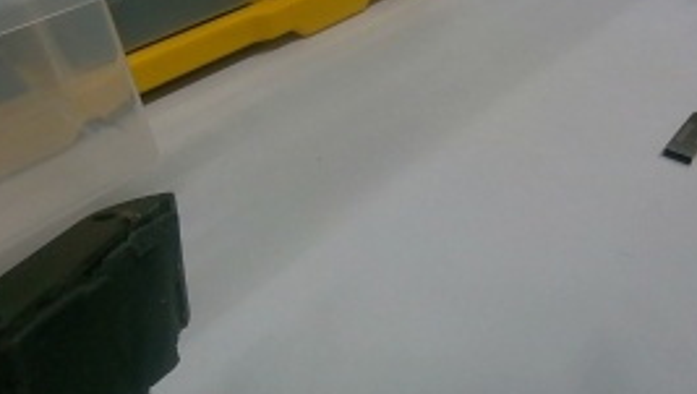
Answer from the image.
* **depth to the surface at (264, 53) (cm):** 32.9
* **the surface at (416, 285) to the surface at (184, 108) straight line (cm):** 16.1
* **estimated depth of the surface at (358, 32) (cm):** 34.0
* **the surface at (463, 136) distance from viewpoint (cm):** 25.2
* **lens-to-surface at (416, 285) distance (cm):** 19.2
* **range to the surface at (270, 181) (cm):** 24.1
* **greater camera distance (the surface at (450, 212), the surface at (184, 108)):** surface at (184, 108)
